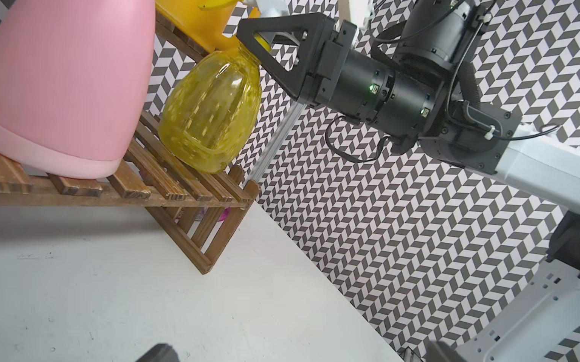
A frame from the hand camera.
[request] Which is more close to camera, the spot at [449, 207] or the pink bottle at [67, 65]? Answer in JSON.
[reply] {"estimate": "pink bottle at [67, 65]"}
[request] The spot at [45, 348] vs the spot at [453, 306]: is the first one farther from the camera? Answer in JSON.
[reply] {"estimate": false}
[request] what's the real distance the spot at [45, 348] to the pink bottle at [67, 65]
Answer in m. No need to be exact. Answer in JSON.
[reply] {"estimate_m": 0.22}
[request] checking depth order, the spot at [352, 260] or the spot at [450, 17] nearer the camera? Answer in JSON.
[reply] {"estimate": "spot at [450, 17]"}
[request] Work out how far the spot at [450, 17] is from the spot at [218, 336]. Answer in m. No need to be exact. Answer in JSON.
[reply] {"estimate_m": 0.42}
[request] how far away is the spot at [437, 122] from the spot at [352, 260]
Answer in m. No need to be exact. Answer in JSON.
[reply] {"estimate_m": 0.56}
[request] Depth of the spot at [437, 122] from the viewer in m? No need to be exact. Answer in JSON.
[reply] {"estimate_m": 0.27}
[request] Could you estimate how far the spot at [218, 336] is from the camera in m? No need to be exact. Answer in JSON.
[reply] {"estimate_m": 0.31}
